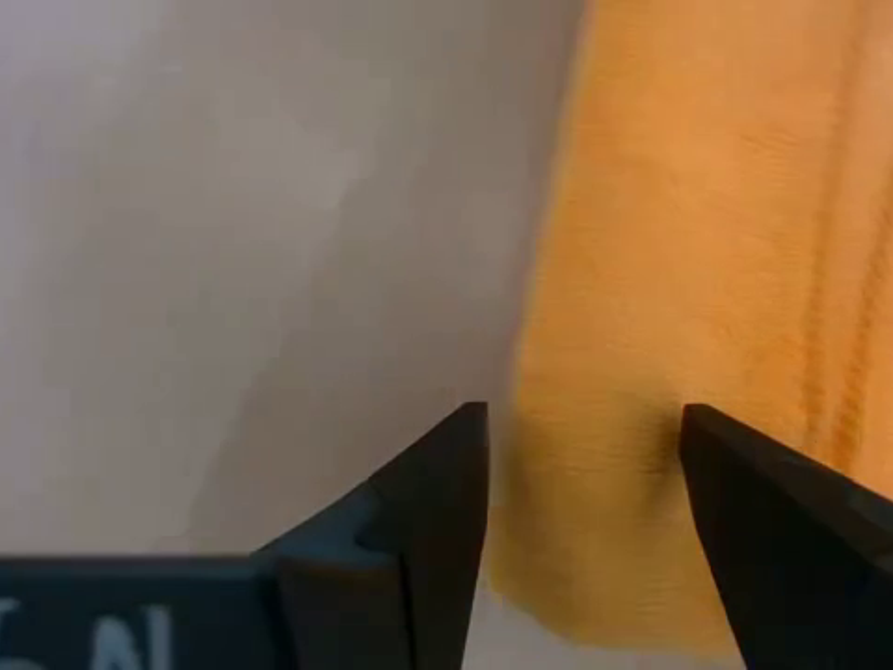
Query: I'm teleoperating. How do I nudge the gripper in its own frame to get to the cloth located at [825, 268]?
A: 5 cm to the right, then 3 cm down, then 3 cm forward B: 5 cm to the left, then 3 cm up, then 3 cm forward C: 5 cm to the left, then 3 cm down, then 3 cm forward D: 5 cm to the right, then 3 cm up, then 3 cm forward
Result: D: 5 cm to the right, then 3 cm up, then 3 cm forward
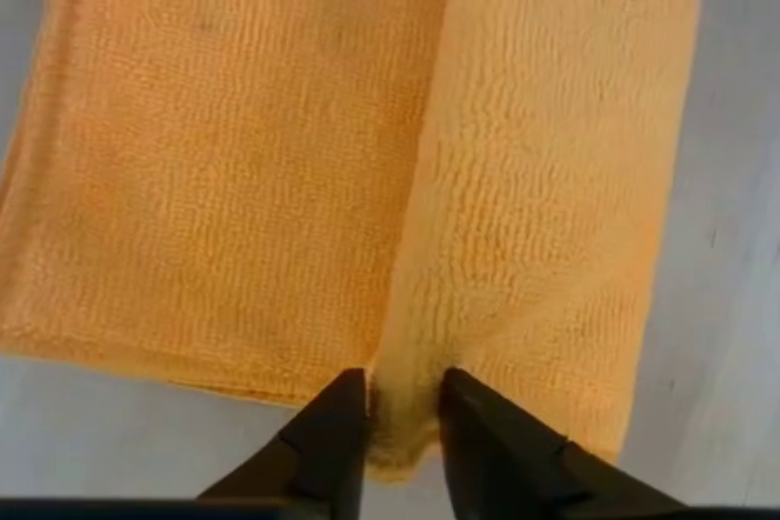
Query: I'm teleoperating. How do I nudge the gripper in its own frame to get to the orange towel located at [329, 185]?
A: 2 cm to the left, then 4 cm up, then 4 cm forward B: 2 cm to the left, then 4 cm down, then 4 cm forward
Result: A: 2 cm to the left, then 4 cm up, then 4 cm forward
